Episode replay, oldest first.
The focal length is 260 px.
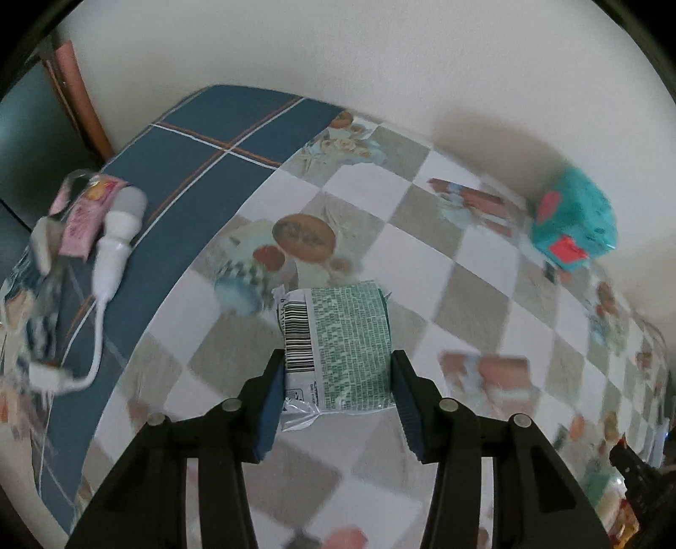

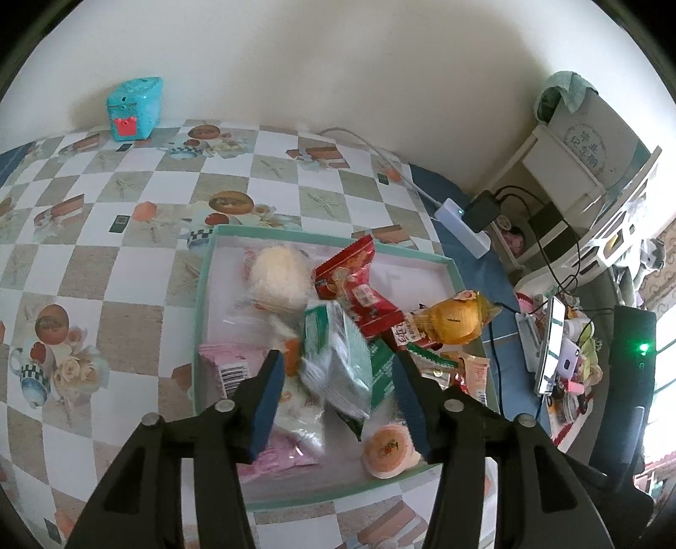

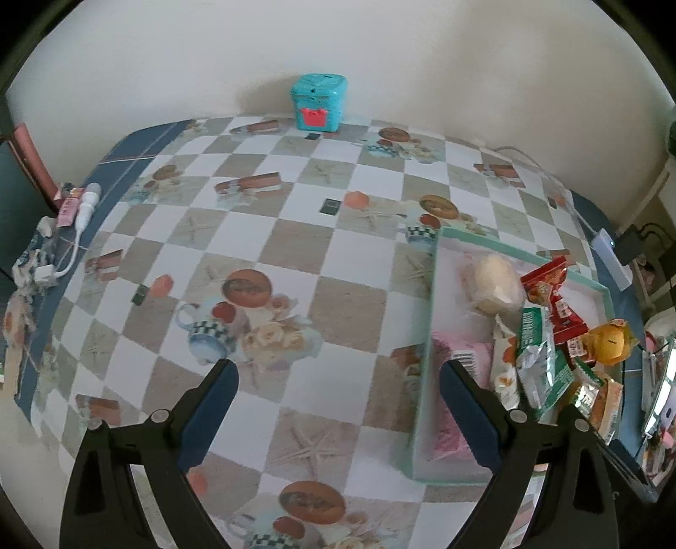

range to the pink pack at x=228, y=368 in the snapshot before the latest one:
6 inches.
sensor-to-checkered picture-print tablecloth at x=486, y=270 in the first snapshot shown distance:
8 inches.
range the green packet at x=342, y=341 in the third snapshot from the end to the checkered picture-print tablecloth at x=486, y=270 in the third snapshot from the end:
6 inches.
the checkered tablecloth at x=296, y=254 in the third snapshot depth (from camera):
10 inches.
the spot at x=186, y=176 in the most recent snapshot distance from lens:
13 inches.
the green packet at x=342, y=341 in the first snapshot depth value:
4 inches.
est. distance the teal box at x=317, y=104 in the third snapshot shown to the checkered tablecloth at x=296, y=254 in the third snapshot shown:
10 inches.
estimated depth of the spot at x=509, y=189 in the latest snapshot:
13 inches.
